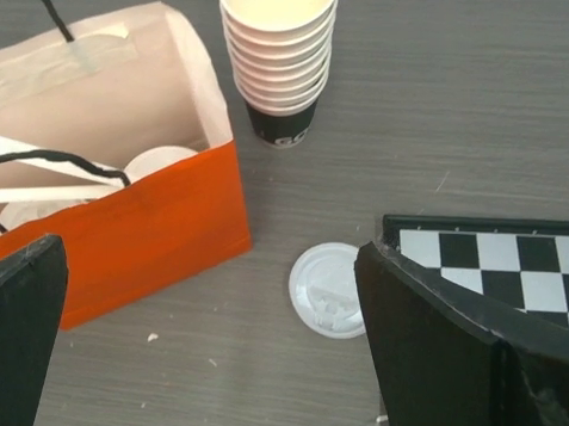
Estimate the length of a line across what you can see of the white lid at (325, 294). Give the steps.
Physical size ≈ 8.9 cm
Endpoints: (321, 244), (329, 337)
Size in pixels = √((329 - 321)² + (337 - 244)²) = 93 px
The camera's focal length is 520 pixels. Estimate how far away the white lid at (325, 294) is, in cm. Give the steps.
Depth = focal length · physical size / size in pixels = 520 · 8.9 / 93 = 49.8 cm
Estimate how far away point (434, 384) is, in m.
0.097
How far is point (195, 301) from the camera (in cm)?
52.0
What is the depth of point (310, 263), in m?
0.512
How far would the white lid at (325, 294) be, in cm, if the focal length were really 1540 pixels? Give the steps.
Depth = focal length · physical size / size in pixels = 1540 · 8.9 / 93 = 147.4 cm
